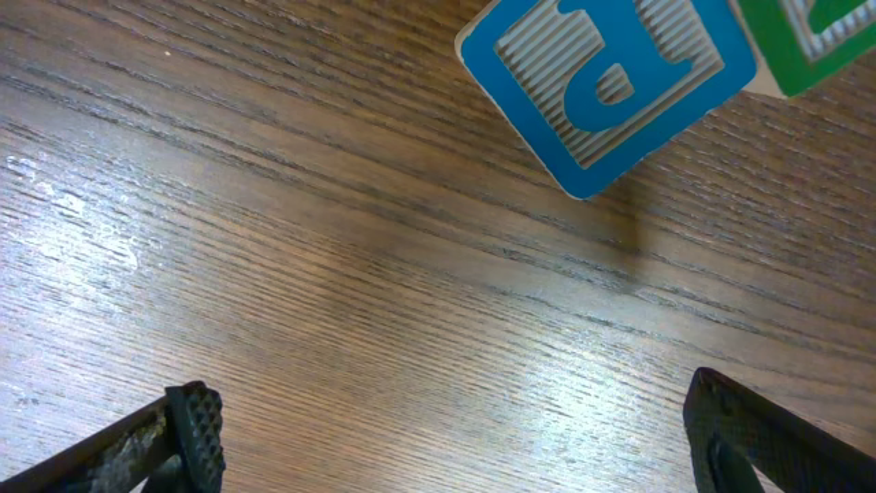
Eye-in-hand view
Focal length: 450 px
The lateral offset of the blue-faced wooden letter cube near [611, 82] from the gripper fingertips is 1.0 in to the right.
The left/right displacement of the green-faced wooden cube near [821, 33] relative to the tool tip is 2.0 in to the right.
